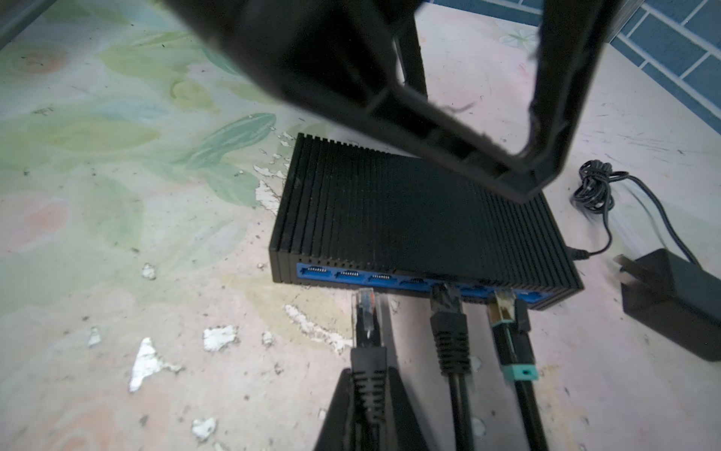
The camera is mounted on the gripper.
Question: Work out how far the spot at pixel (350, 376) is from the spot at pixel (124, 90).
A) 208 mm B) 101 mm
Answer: A

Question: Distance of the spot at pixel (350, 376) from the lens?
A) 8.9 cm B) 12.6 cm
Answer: A

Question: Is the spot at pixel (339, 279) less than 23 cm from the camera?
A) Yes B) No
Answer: A

